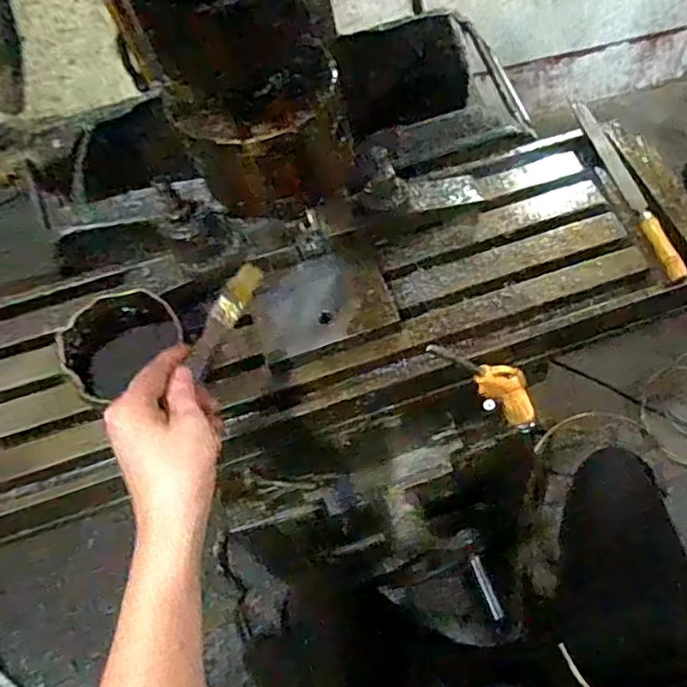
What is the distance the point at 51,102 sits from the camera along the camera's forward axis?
1.659 meters

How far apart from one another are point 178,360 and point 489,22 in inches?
66.01

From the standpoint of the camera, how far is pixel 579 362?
142.9 cm

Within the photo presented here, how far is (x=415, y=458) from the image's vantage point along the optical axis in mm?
667

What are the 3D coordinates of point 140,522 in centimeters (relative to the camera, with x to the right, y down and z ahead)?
(-12.1, 11.3, 37.3)

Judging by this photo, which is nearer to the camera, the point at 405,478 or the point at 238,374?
the point at 238,374

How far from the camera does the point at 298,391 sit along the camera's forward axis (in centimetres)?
55.3

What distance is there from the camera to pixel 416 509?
64.8 centimetres

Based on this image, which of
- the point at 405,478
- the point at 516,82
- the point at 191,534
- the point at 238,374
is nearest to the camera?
the point at 191,534

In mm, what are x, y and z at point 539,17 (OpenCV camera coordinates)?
(593, -953, 1729)

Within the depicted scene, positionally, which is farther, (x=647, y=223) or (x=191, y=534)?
(x=647, y=223)

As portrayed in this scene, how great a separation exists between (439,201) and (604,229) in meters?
0.179

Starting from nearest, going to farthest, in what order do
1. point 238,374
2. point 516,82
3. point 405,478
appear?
point 238,374 → point 405,478 → point 516,82

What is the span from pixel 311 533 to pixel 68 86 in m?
1.425

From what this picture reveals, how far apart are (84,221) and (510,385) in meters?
0.475

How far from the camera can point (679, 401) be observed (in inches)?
52.37

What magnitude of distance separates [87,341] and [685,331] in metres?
1.341

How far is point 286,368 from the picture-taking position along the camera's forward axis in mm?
552

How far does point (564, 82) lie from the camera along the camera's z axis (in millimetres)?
1888

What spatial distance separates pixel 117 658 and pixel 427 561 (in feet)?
1.266

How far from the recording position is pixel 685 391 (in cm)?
133.0

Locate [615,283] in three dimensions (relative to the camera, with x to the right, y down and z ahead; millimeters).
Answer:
(275, -58, 547)

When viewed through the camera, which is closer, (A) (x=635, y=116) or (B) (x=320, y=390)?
(B) (x=320, y=390)
